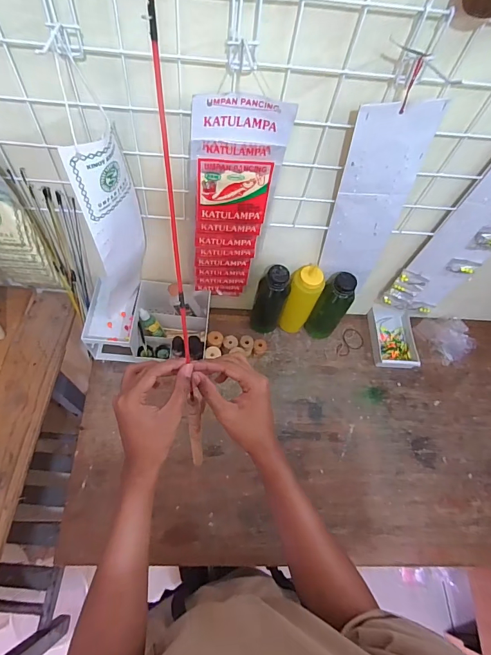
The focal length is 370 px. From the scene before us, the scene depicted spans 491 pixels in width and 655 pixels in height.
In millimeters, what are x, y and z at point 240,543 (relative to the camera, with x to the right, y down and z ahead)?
(-11, 373, 647)

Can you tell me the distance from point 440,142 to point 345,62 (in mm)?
185

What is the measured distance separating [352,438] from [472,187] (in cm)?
47.8

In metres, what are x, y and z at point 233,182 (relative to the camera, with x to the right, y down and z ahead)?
(-0.018, -0.196, 0.499)

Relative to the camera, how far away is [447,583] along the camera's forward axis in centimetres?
127.3

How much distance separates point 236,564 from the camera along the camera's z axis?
0.633 metres

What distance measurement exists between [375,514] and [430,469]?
146 mm

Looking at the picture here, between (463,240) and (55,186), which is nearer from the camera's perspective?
(55,186)

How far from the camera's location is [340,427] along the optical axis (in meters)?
0.754

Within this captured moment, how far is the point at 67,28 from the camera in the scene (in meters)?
0.348

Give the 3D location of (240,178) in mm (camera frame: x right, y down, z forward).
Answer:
(-7, -200, 494)

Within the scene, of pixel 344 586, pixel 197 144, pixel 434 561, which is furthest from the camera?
pixel 434 561

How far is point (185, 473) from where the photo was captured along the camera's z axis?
662 mm

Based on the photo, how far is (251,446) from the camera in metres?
0.428

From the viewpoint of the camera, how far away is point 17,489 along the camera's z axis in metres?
0.571

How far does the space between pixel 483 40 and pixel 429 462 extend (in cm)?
66.9

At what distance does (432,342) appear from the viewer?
86.7 cm

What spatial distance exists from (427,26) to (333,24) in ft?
0.310

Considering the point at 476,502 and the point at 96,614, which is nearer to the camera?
the point at 96,614

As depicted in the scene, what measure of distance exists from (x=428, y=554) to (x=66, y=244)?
82.4cm

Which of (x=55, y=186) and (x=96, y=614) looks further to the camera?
(x=55, y=186)

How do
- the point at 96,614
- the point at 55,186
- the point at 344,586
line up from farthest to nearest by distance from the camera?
1. the point at 55,186
2. the point at 344,586
3. the point at 96,614

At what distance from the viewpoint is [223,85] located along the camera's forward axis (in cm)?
41.2
